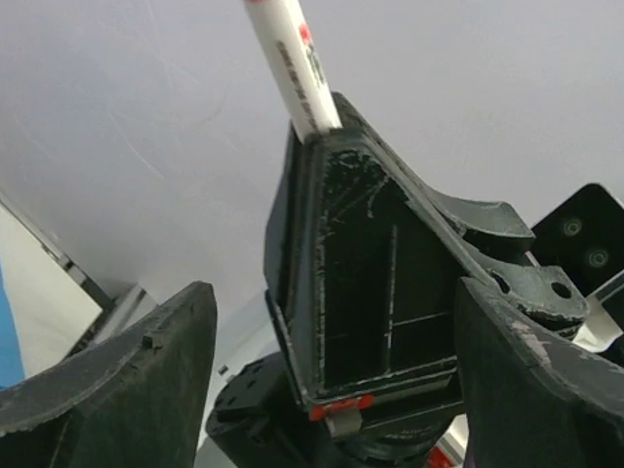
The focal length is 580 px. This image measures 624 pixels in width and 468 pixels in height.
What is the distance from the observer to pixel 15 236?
0.661 metres

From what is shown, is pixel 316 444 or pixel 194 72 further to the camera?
pixel 194 72

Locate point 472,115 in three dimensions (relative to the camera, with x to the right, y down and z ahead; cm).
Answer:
(18.3, -13.5, 65.2)

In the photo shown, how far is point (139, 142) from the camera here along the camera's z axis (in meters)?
0.704

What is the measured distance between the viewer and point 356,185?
0.454 ft

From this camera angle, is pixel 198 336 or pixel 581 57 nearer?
pixel 198 336

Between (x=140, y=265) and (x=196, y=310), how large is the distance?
679 mm

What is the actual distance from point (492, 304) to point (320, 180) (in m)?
0.047

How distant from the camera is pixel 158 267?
778mm

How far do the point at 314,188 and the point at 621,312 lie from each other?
158 millimetres

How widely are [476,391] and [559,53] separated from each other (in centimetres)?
58.7

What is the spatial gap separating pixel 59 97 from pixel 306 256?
634 mm

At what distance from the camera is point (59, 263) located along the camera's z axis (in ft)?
2.403

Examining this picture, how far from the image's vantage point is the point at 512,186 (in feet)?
2.248

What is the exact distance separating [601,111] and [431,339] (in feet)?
1.868

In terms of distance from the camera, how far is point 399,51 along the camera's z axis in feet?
2.064

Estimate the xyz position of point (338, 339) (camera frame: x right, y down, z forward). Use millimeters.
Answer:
(8, 30, 165)

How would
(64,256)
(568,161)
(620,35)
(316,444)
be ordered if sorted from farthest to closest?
(64,256) → (568,161) → (620,35) → (316,444)

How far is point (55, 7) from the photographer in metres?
0.644

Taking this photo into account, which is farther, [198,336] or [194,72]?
[194,72]

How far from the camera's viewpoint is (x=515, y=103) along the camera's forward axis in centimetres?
64.1

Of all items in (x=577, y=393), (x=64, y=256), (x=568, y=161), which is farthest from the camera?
(x=64, y=256)

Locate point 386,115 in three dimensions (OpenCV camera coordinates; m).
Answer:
(0.085, -0.136, 0.661)
